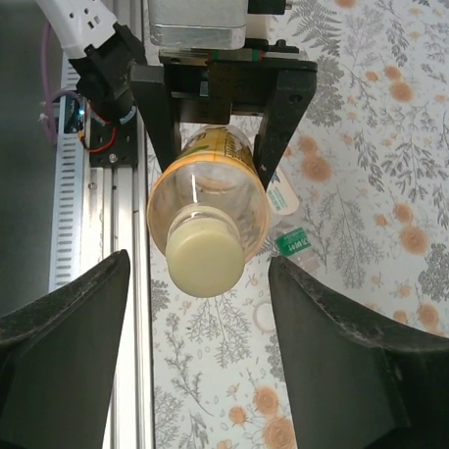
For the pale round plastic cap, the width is 1.2 inches.
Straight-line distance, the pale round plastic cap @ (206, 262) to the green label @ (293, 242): 14.6 inches.
